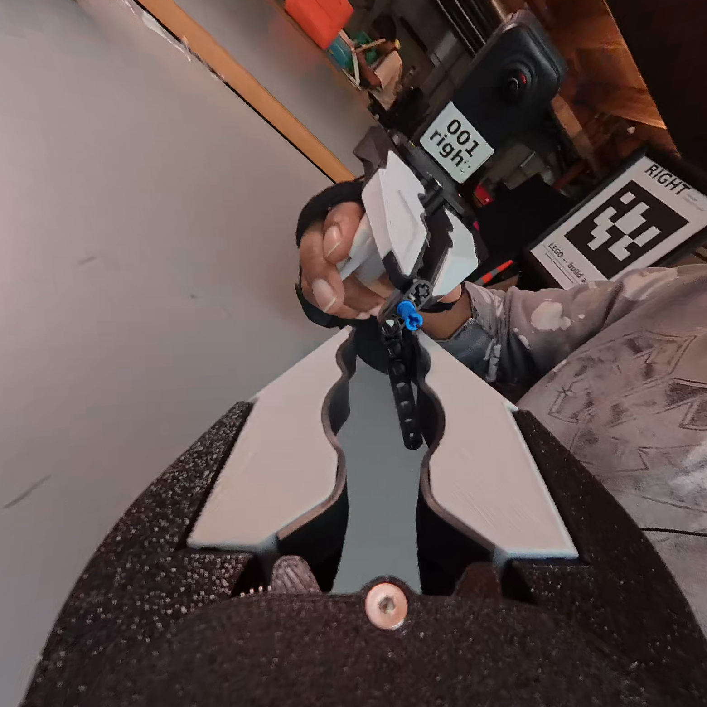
Depth of point x=232, y=500 from the viewer, in centimeters? Format: JSON

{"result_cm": 7.2}

Can you tell how far point x=687, y=156 is from the camera, in centimeters? Format: JSON

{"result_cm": 348.4}

Distance from camera to point x=50, y=587: does it exceed 5.7 cm? Format: JSON

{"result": true}

